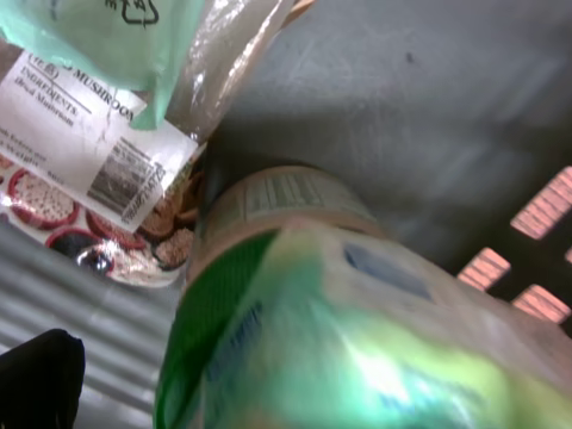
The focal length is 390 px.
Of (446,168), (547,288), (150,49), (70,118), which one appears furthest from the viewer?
(446,168)

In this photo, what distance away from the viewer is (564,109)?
5.55 inches

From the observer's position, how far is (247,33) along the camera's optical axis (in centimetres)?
9.3

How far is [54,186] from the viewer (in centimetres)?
10.9

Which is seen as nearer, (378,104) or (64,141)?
(64,141)

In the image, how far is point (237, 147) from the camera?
0.139m

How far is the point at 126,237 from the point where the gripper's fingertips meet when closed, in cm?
6.0

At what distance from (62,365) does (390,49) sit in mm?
134

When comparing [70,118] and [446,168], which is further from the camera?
[446,168]

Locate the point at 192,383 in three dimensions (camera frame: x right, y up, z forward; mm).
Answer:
(-15, -27, 61)

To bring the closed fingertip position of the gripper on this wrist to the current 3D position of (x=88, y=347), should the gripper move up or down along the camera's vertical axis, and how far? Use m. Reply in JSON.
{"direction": "down", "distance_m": 0.025}

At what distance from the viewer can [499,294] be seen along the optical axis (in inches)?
5.14

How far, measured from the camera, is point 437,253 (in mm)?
156

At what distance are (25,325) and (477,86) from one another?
20.2 cm

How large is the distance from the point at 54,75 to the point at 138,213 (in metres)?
0.042

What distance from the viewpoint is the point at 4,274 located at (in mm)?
150

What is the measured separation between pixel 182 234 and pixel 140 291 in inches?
1.87

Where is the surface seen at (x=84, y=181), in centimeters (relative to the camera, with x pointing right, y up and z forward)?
(-5.7, 0.9, 10.6)

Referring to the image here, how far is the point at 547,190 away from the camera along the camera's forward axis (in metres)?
0.136

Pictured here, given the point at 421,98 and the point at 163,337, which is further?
the point at 163,337

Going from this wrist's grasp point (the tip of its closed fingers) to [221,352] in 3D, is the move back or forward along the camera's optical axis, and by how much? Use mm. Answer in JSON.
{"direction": "back", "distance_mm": 40}

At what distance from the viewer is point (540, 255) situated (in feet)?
0.415

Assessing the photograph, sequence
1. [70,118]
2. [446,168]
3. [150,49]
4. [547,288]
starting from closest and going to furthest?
[150,49], [70,118], [547,288], [446,168]

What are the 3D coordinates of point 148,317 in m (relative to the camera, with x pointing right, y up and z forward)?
(-0.059, -0.044, 0.163)

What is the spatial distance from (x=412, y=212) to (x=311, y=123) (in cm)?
5.4

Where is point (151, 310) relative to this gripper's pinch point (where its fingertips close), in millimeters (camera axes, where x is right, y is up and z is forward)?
(-51, -7, 67)

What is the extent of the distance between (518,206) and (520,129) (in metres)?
0.028
